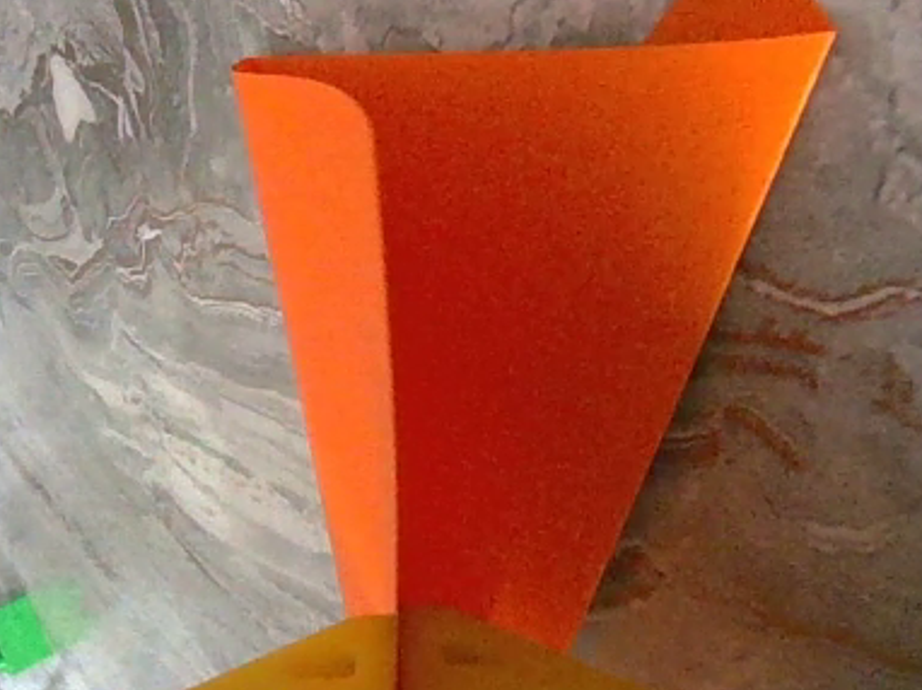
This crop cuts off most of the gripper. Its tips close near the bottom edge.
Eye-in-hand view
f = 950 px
how far ahead of the gripper tips is the paper near <541, 326> along its axis
In millimetres, please. No need to be exact. Just the number. -> 7
Give me the side offset to the paper near <541, 326>, measured from the fingertips. In millimetres, please. No need to be exact. Just the number. Count right as positive. -> 13
Seen from my wrist camera, is the paper near <541, 326> above or below my line, and how far (millimetres)? No need to be exact. Just the number. Count up as positive. -> 33
